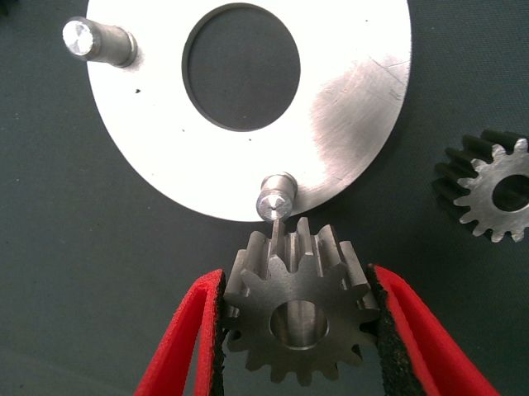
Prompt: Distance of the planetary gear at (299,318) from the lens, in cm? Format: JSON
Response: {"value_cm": 9.3}

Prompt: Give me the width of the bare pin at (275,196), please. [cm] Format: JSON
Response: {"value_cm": 1.4}

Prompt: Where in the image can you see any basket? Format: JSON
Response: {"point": null}

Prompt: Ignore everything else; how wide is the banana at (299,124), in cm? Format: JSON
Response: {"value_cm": null}

